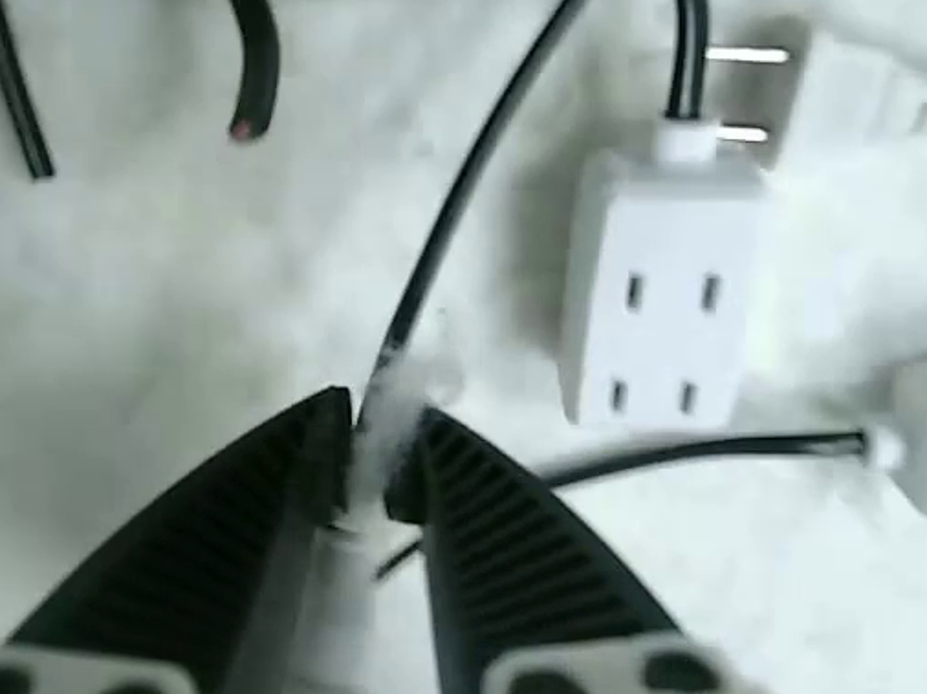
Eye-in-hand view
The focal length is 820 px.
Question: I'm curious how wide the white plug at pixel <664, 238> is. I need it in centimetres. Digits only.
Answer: 3

